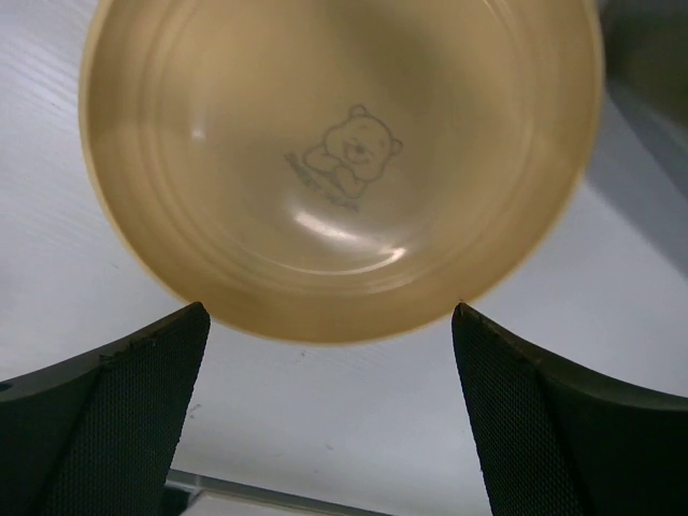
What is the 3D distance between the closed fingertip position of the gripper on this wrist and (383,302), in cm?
8.8

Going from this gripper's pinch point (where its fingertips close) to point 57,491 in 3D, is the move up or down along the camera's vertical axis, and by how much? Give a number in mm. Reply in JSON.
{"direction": "down", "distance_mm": 23}

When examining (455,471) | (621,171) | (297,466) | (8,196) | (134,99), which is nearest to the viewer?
(134,99)

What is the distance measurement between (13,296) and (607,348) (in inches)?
15.06

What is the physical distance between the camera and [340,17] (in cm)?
15.3

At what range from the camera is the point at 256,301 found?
21.8cm

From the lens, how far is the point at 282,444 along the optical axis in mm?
333

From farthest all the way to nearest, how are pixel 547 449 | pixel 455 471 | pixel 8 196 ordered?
pixel 455 471 → pixel 8 196 → pixel 547 449

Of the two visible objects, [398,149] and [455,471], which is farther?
[455,471]

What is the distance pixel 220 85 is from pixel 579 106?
14.7cm

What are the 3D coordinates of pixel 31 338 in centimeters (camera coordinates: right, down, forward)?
(-17.4, 4.2, 23.3)

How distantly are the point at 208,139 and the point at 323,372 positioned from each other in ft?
0.56

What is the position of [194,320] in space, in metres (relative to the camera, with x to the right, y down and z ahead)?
(-0.048, 0.019, 0.134)

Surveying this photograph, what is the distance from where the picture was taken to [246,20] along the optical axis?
15.2 cm

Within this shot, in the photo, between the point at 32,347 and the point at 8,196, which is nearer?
the point at 8,196

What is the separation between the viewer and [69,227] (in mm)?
194

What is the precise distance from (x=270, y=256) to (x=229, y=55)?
0.09m

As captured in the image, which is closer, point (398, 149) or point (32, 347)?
point (398, 149)

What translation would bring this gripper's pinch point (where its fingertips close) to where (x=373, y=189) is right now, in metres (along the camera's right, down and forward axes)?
(0.020, -0.051, 0.050)

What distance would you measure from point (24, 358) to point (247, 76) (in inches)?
8.25

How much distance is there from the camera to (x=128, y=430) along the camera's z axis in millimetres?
95

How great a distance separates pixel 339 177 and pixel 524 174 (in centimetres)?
8.8

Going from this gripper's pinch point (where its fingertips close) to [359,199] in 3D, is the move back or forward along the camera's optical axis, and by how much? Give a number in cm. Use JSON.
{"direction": "forward", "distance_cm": 5.3}

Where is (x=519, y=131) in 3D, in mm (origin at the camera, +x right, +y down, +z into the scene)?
(79, -58, 188)

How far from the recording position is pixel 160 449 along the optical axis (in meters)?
0.11

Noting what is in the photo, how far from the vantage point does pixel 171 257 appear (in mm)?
192

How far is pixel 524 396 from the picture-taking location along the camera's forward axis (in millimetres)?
88
